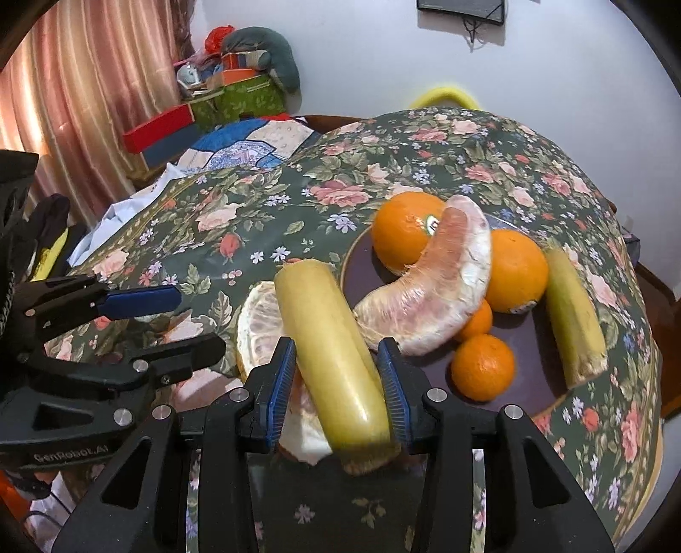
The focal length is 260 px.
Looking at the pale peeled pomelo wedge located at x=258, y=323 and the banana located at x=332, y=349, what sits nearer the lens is the banana.
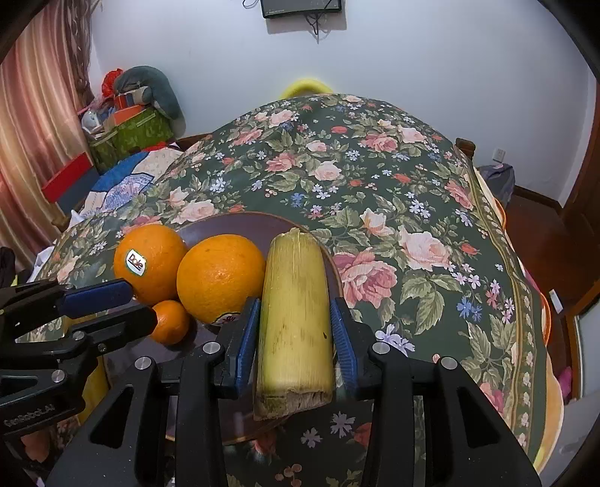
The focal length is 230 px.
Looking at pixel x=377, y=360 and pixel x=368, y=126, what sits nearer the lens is pixel x=377, y=360.
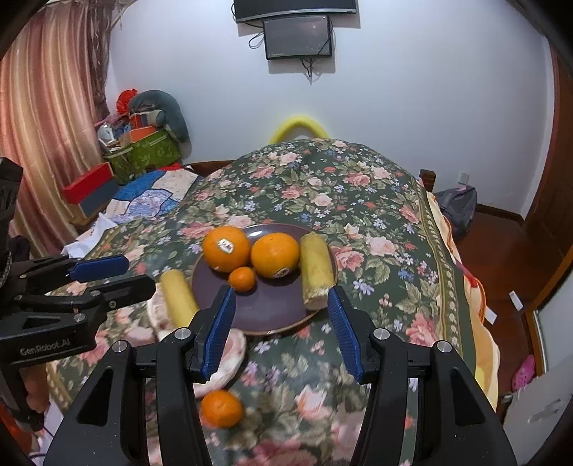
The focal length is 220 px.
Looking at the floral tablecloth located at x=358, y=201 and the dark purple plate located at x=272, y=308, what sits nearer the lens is the dark purple plate.
